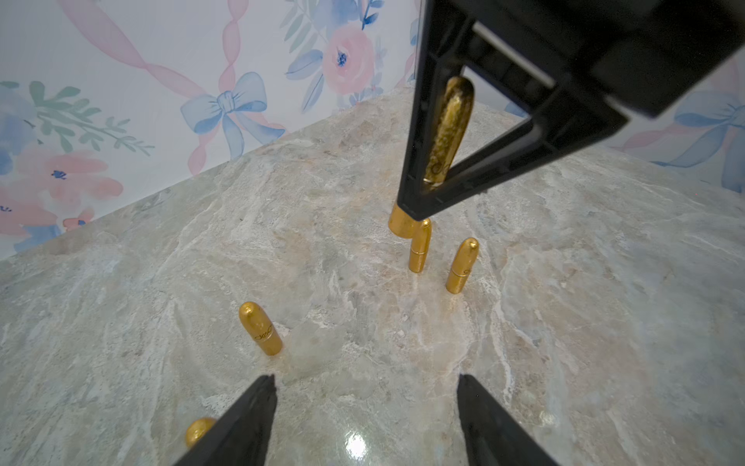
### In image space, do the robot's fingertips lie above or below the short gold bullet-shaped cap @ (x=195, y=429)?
above

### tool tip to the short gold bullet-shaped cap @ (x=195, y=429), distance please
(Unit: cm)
12.9

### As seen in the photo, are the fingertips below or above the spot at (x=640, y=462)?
above

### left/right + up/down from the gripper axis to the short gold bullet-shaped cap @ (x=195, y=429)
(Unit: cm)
left by 10.1, down by 7.6

